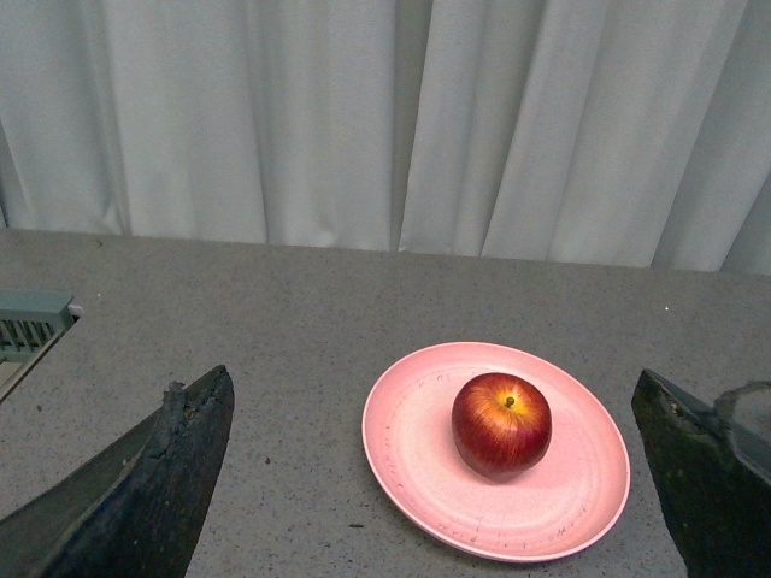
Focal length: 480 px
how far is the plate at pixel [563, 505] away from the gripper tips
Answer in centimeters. 34.5
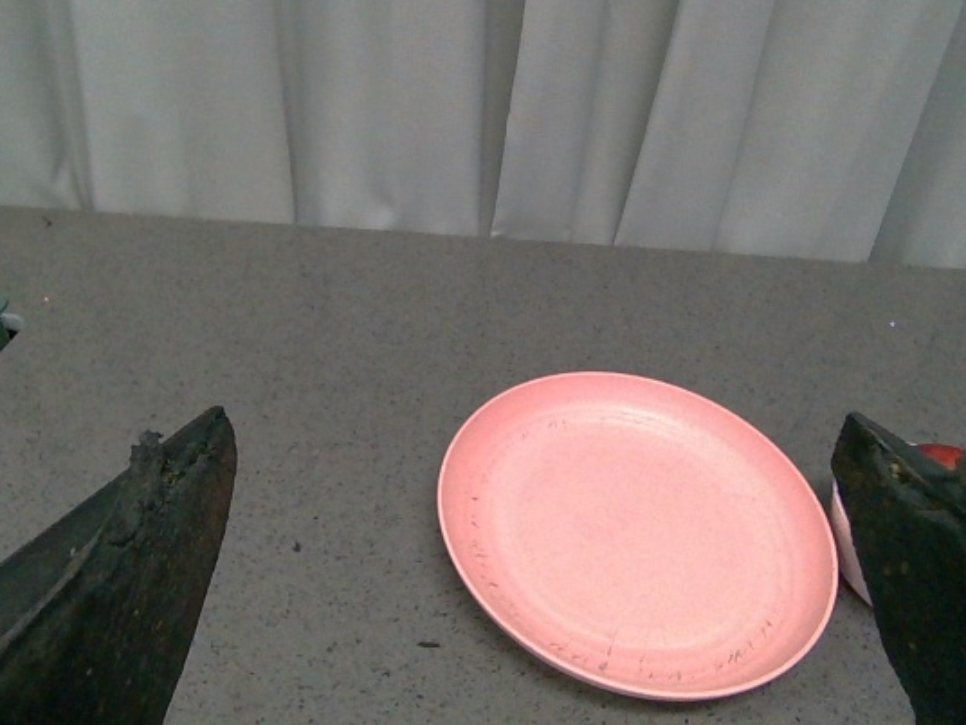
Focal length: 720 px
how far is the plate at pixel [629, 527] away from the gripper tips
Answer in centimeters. 35.7
